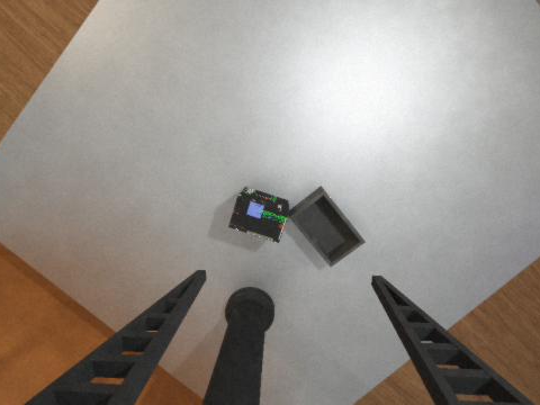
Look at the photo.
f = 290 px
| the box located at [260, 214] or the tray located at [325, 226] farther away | the tray |
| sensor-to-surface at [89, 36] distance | 18.0 in |
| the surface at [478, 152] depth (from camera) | 18.2 in |
